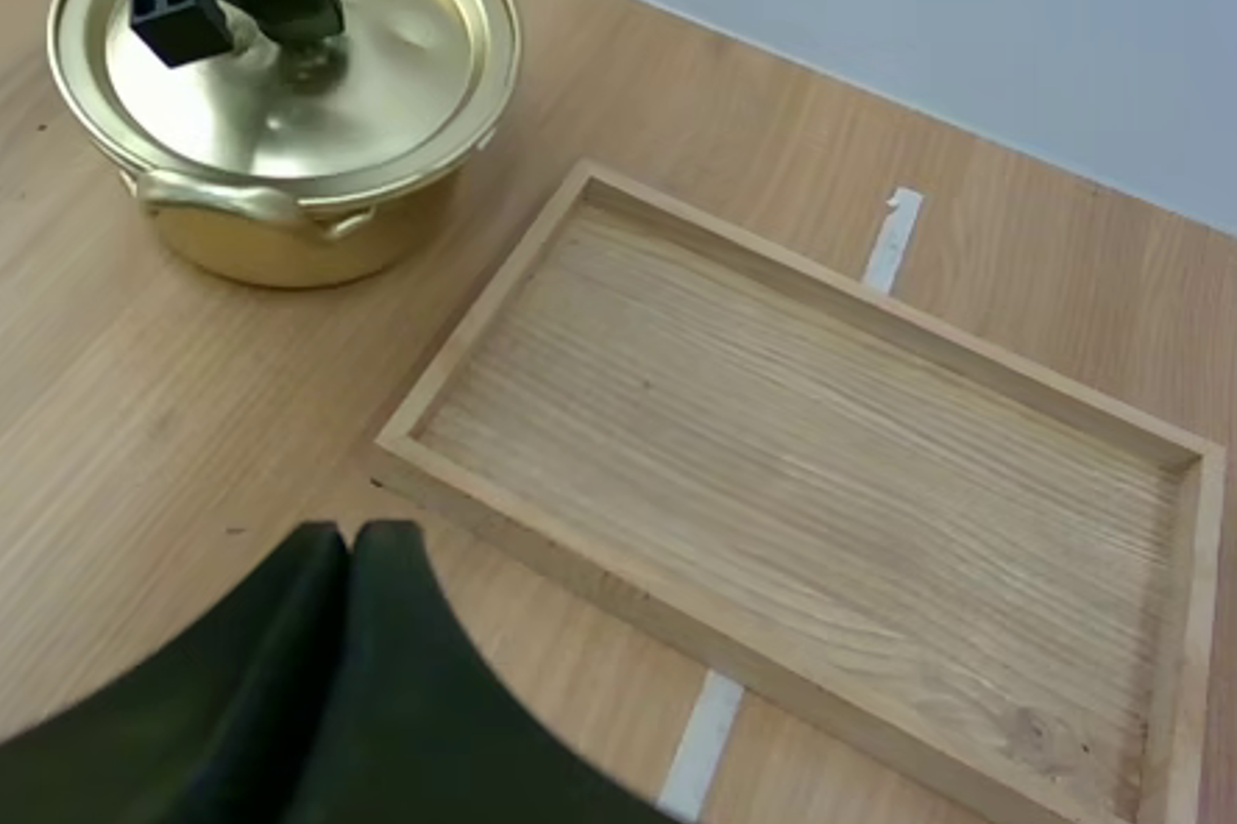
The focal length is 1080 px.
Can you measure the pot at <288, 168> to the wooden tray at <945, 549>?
25.6 centimetres
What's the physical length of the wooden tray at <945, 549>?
25.7 centimetres
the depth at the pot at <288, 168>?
35.8 centimetres
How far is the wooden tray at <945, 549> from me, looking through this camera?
36.4 centimetres
